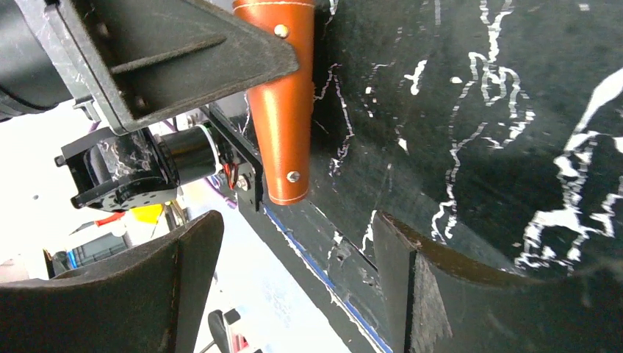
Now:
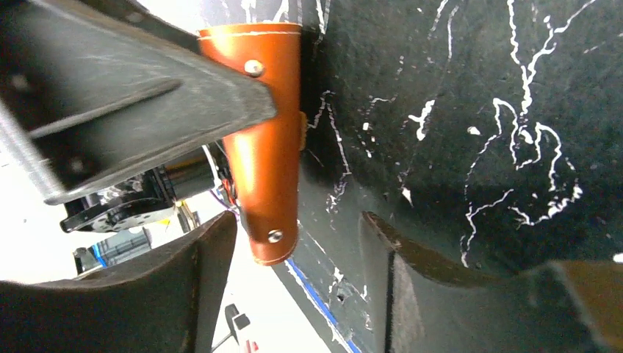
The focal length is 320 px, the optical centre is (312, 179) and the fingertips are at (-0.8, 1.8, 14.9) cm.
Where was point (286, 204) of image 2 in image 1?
[302, 152]
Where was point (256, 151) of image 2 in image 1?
[279, 103]
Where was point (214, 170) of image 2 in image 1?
[215, 155]
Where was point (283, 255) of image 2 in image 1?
[298, 196]
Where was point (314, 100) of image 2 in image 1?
[323, 73]
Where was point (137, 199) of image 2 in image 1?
[146, 177]
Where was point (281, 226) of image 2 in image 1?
[298, 169]
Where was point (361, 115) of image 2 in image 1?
[364, 81]
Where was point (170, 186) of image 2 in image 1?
[174, 169]
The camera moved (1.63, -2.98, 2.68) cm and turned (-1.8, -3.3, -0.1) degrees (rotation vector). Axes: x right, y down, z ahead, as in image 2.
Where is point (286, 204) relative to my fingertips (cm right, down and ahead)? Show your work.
Match in image 1: (302, 152)
Lens distortion: small
With the camera's turn undone = (302, 152) rotated by (1.8, 3.3, 0.1) degrees = (320, 142)
Disparity in y = 142 − 204 = -62 px
Pixels from centre = 142 − 179 = -37 px
Depth = (focal length × move down − pixels from centre × move ahead) ÷ disparity = (320 × (-2.98) − (-37) × 2.68) ÷ (-62) = (-953.6 − (-99.16)) ÷ (-62) = -854.44 ÷ (-62) = 13.8 cm
Right of the camera = (x − centre x) × depth ÷ focal length = (286 − 312) × 13.8 ÷ 320 = -1.1 cm
Down from the camera = (y − centre y) × depth ÷ focal length = (204 − 179) × 13.8 ÷ 320 = 1.1 cm
From the fingertips = (right, down, depth) − fingertips = (-1.1, 1.1, 13.8) − (-0.8, 1.8, 14.9) = (-0.3, -0.7, -1.1) cm
Would the fingertips close on that exact spot? maybe
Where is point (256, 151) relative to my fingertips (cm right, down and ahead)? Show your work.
Match in image 1: (279, 103)
Lens distortion: small
With the camera's turn undone = (279, 103) rotated by (1.8, 3.3, 0.1) degrees = (297, 93)
Disparity in y = 93 − 151 = -58 px
Pixels from centre = 93 − 179 = -86 px
Depth = (focal length × move down − pixels from centre × move ahead) ÷ disparity = (320 × (-2.98) − (-86) × 2.68) ÷ (-58) = (-953.6 − (-230.48)) ÷ (-58) = -723.12 ÷ (-58) = 12.5 cm
Right of the camera = (x − centre x) × depth ÷ focal length = (256 − 312) × 12.5 ÷ 320 = -2.2 cm
Down from the camera = (y − centre y) × depth ÷ focal length = (151 − 179) × 12.5 ÷ 320 = -1.1 cm
From the fingertips = (right, down, depth) − fingertips = (-2.2, -1.1, 12.5) − (-0.8, 1.8, 14.9) = (-1.4, -2.9, -2.4) cm
Would the fingertips close on that exact spot? no
